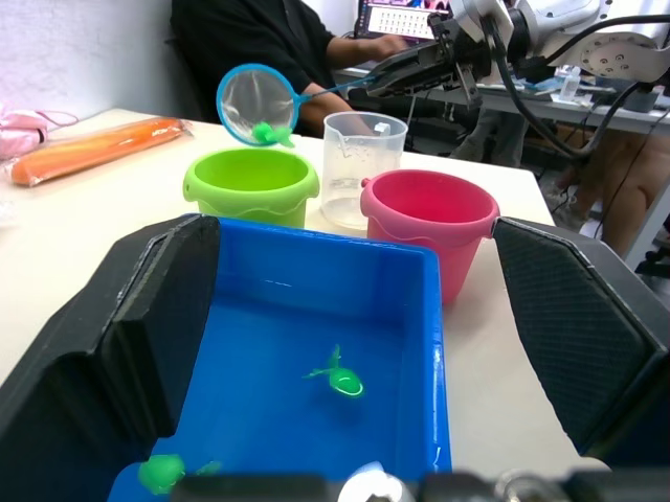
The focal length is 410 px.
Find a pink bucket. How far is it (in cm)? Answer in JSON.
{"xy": [443, 213], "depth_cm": 39.3}
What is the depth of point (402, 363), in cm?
28.4
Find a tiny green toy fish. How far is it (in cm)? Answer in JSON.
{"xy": [342, 379], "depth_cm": 25.8}
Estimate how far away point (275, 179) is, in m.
0.425
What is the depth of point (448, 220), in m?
0.391
